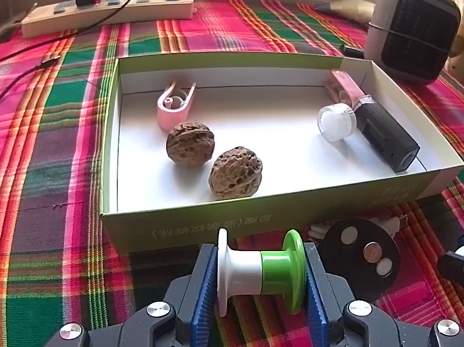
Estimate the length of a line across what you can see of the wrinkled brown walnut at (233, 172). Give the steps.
True span ~ 2.7 cm
Endpoints: (210, 172), (261, 172)
Span in the image = 261 - 210 = 51 px
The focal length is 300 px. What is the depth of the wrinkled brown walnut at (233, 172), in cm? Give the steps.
Distance from the camera = focal length * true span / span in the image = 300 * 2.7 / 51 = 15.9 cm
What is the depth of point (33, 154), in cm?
17.0
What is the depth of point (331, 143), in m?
0.225
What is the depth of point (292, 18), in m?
0.439
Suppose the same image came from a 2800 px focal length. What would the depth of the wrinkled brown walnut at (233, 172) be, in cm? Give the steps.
Distance from the camera = focal length * true span / span in the image = 2800 * 2.7 / 51 = 148.2 cm
